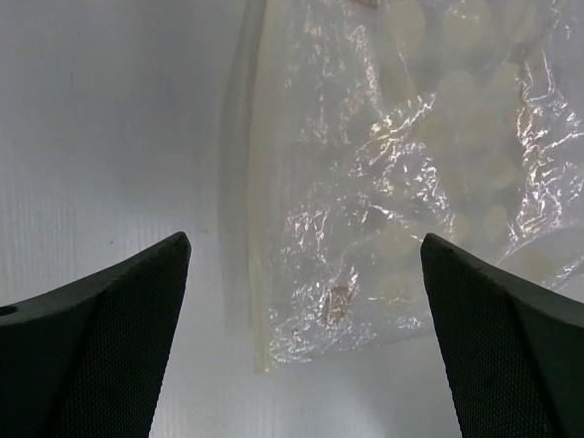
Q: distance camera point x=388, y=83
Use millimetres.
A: 281 mm.
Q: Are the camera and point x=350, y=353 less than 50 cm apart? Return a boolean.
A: True
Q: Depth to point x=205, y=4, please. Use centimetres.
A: 23.7 cm.
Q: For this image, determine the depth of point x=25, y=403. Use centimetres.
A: 6.9 cm.
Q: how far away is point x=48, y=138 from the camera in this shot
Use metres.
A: 0.228 m.
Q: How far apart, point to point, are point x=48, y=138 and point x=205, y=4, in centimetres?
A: 12.5 cm.
